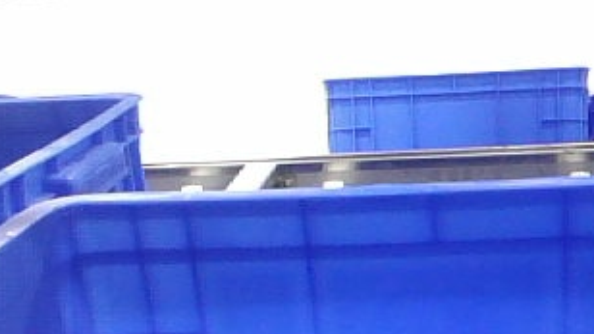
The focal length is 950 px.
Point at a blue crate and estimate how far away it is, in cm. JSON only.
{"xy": [486, 109], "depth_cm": 153.8}
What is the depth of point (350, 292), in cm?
52.2
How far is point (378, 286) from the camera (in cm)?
52.0
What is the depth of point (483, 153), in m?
1.185
